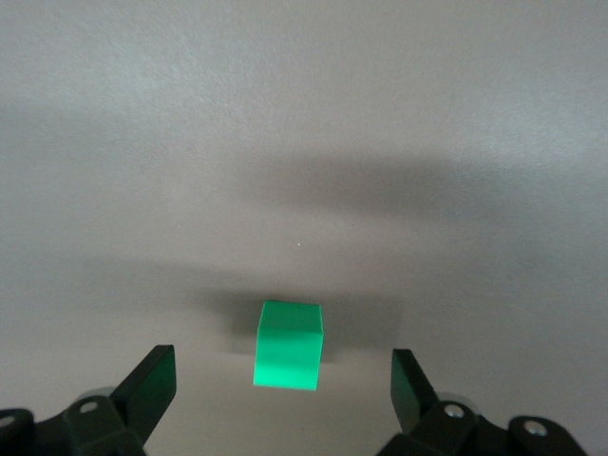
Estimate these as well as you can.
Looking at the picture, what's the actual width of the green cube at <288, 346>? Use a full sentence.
The green cube at <288, 346> measures 1.3 in across.
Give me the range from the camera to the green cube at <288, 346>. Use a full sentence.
Measured from the camera, the green cube at <288, 346> is 7.0 in away.
